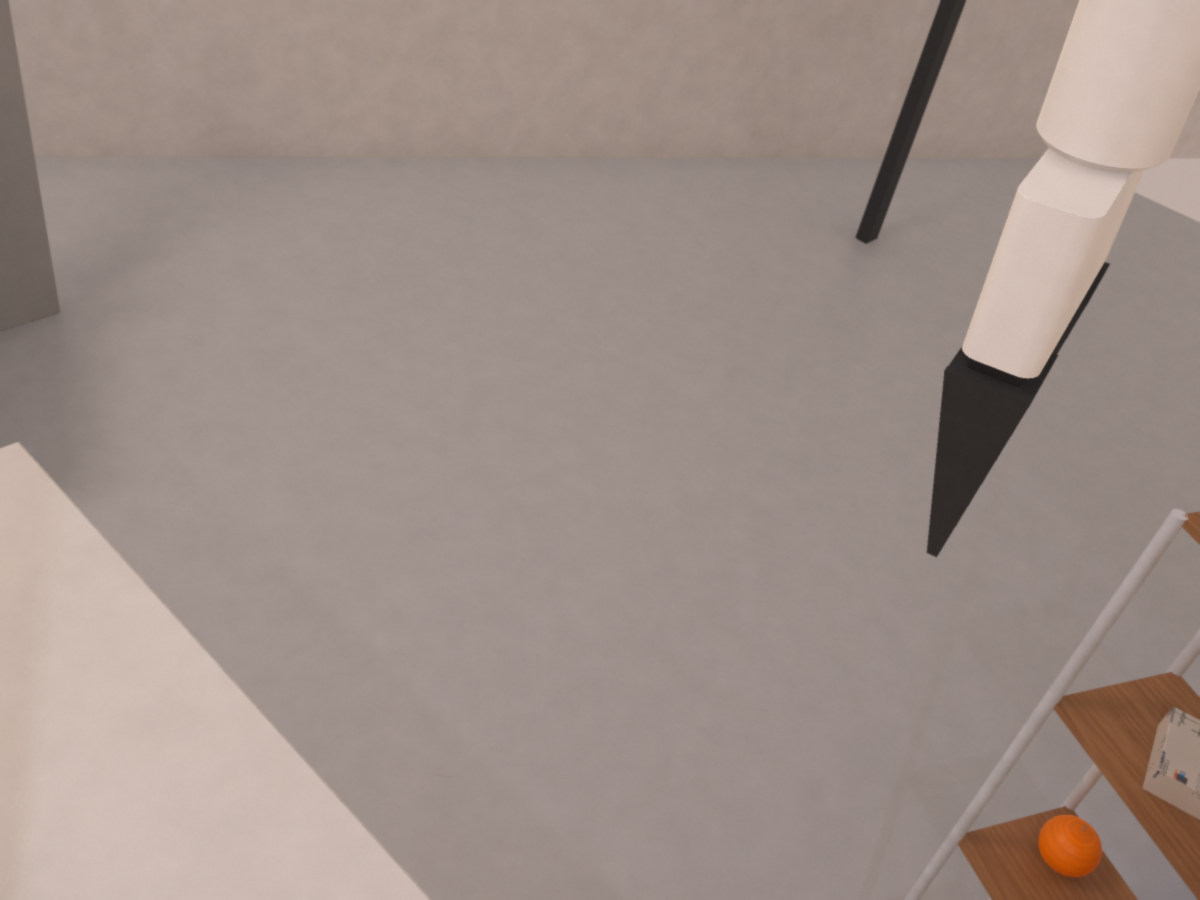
Query: Estimate the distance between the camera and pixel (x=957, y=513). In m, please. Round it.
Result: Pixel (x=957, y=513) sits about 0.4 meters away.
Query: Pixel (x=1190, y=125) — depth? In m, please. Round it.
Result: Approximately 4.2 meters.
Query: Pixel (x=730, y=765) vs pixel (x=363, y=143): is the first one farther from the camera? Yes or no?
Result: No
Query: Ranking pixel (x=457, y=581) and pixel (x=1062, y=25) by distance from the camera, which comes out farther?
Result: Looks like pixel (x=1062, y=25).
